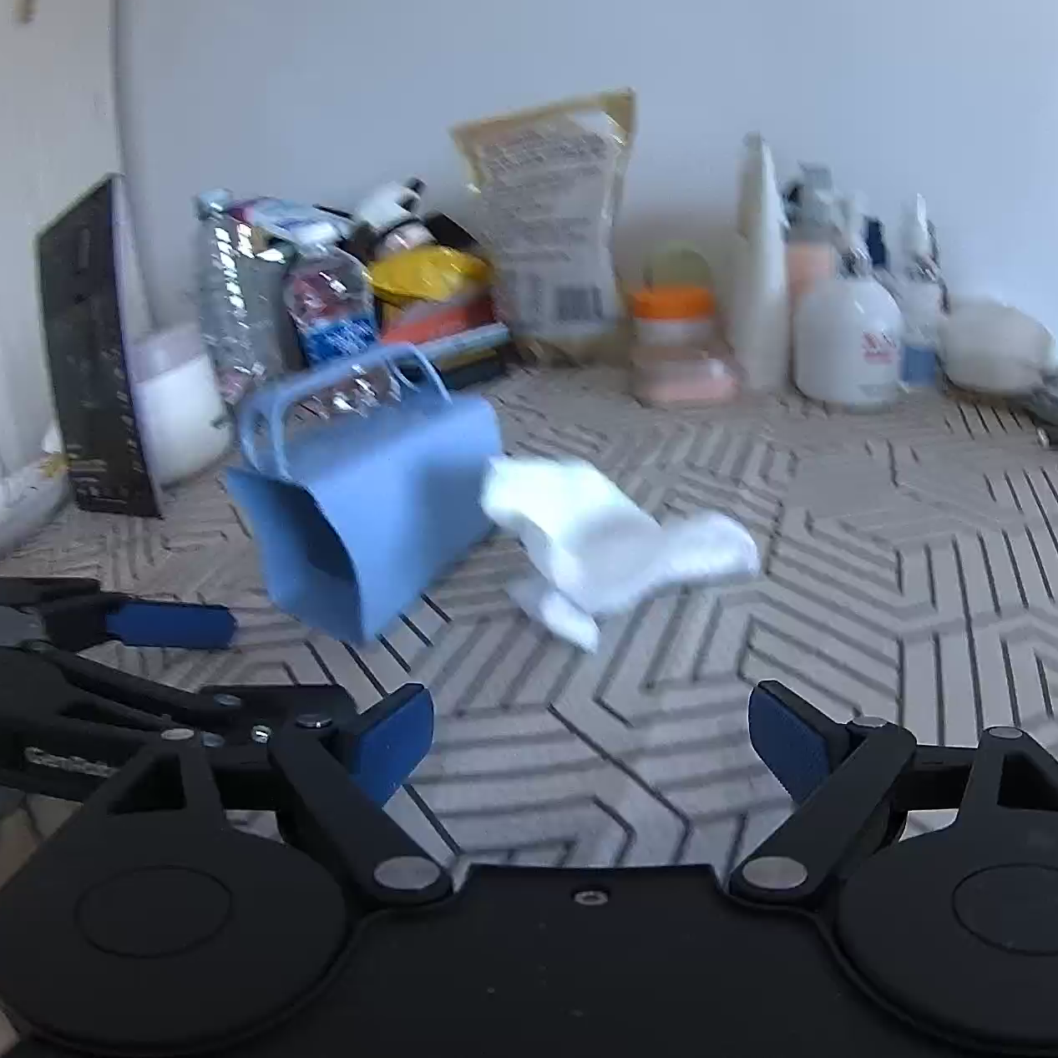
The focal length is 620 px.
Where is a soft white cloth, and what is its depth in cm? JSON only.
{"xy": [599, 550], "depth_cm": 22.1}
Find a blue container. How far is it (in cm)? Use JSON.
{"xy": [357, 509], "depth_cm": 21.3}
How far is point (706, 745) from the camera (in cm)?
17.9
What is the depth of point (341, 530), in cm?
20.7
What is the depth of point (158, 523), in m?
0.358
